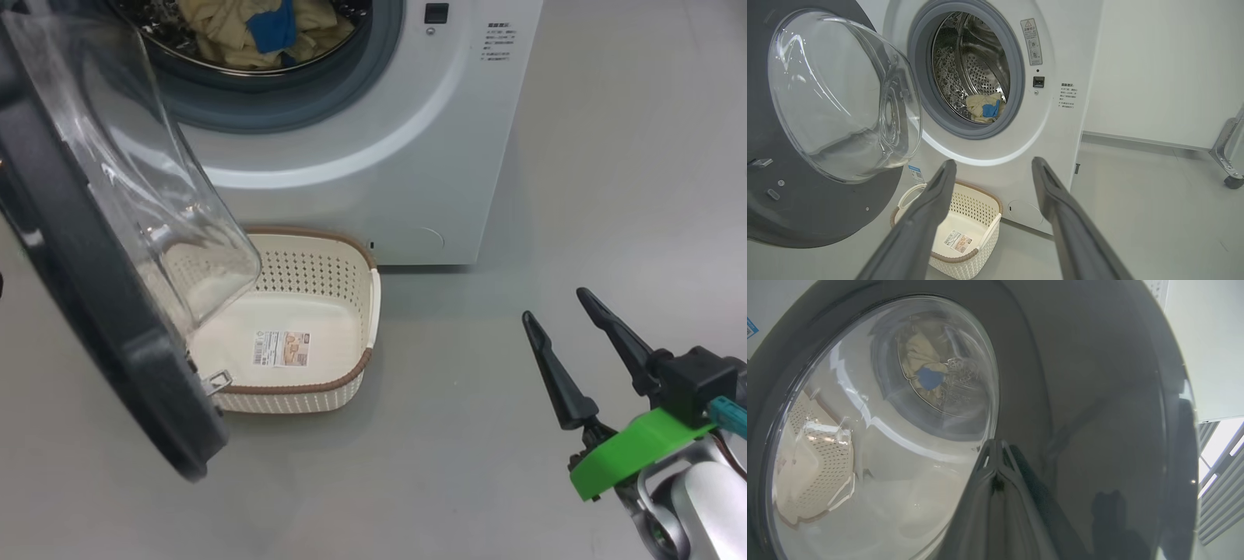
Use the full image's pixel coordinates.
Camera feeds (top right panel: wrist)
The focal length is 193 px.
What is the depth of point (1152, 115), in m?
0.826
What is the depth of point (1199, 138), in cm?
80.5
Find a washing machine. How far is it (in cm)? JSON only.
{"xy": [1057, 128], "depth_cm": 38.9}
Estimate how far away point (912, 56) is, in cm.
49.0
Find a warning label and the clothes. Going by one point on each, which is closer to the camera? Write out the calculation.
Warning label: at (1031, 42), depth: about 35.2 cm
Clothes: at (984, 107), depth: about 61.0 cm
Depths: 35.2 < 61.0
Closer to the camera: warning label
